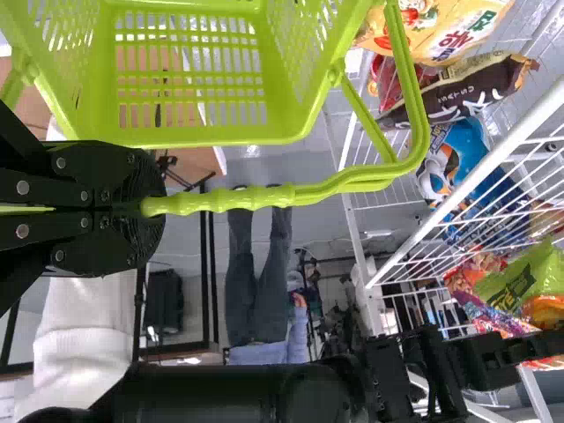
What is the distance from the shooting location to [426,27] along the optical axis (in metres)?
0.393

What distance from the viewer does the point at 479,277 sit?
1.847ft

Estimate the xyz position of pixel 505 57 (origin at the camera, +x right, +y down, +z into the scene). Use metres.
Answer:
(0.288, -0.194, 0.441)

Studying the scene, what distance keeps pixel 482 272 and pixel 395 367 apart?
278 millimetres

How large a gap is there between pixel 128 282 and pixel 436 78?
102.7cm

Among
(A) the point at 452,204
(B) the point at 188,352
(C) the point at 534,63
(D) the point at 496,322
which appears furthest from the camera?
(B) the point at 188,352

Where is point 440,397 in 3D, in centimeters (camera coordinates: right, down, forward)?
(17.4, 20.7, 37.6)

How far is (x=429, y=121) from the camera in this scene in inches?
20.34

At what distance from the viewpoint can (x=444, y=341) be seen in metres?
0.389

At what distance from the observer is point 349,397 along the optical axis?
349 mm

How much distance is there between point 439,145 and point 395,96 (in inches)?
4.75

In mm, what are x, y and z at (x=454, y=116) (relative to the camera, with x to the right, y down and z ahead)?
(255, -135, 508)

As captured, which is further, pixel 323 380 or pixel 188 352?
pixel 188 352

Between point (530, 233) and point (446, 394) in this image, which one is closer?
point (446, 394)

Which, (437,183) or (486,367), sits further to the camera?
(437,183)

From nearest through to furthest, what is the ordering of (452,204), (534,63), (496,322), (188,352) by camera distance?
(452,204) → (534,63) → (496,322) → (188,352)

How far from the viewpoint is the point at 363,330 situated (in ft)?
9.494

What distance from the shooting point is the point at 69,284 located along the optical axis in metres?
1.001

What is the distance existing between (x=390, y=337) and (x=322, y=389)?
0.104m

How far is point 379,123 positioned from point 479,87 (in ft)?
0.475

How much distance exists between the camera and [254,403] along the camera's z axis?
332 millimetres

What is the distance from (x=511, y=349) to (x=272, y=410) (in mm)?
260

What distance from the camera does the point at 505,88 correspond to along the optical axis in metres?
0.447
